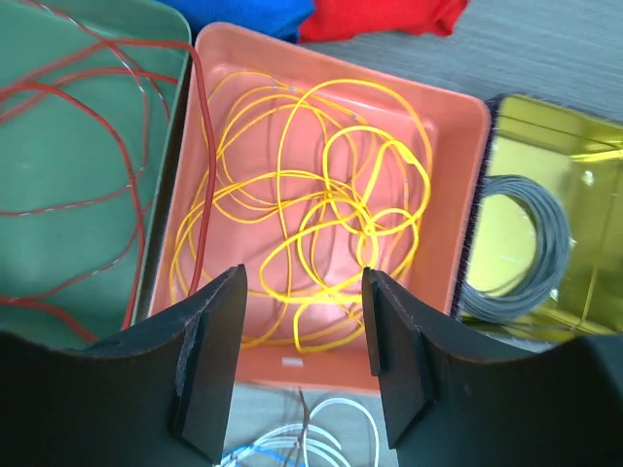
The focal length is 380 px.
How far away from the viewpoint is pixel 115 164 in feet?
0.818

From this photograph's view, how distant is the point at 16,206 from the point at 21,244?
24 mm

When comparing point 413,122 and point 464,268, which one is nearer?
point 464,268

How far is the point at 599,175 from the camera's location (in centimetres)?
33.6

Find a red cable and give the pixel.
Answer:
[210,147]

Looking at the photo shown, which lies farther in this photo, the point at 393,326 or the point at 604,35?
the point at 604,35

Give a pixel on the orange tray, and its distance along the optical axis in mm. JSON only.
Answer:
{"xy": [448, 175], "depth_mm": 271}

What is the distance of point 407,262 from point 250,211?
0.420 ft

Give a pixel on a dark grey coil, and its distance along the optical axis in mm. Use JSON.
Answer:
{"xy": [527, 253], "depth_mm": 328}

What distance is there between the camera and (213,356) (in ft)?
0.329

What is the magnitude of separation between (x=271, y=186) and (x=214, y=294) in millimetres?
168

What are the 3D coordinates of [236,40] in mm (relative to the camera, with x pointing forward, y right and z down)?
(213, -43, -109)

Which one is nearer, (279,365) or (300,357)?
(279,365)

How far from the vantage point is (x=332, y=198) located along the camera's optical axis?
266 millimetres

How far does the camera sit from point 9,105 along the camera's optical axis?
0.762 ft

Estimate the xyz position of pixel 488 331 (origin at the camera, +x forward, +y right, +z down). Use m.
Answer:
(0.295, 0.136, 0.076)

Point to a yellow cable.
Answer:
(326,209)

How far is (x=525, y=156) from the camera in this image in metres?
0.322

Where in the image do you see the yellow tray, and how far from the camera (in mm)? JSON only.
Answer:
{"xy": [516, 125], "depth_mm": 303}

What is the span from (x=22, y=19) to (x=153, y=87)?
0.263ft

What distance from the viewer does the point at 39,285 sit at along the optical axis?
9.70 inches

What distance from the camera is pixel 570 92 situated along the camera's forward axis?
12.78 inches
